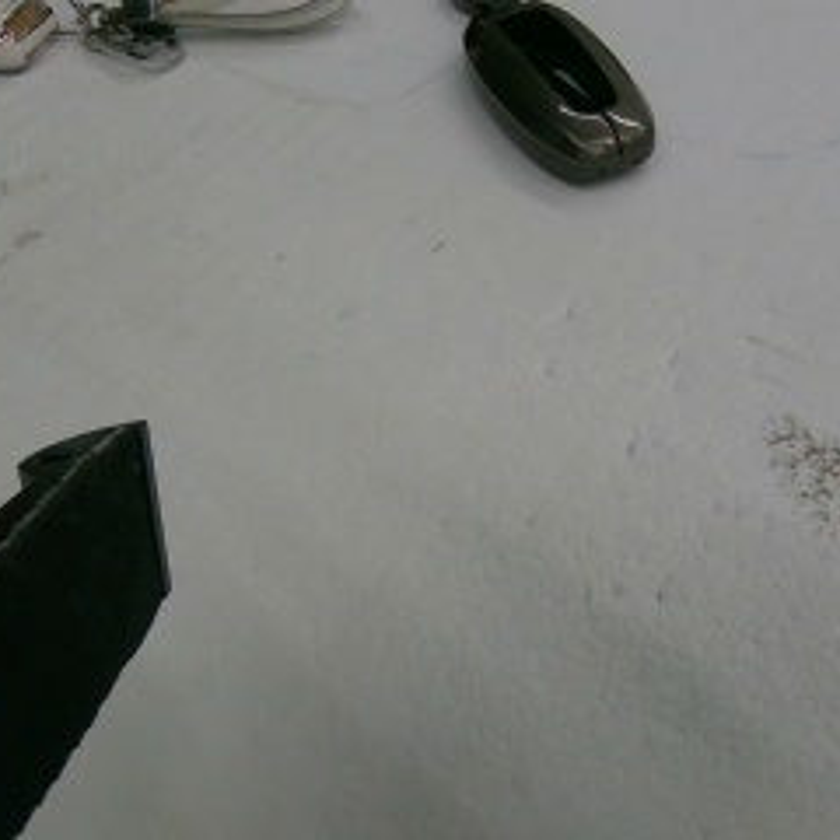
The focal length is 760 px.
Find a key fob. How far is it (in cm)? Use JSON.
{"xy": [568, 99], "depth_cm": 21.4}
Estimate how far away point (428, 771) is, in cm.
12.8
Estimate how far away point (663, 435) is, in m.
0.16
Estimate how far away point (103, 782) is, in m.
0.13
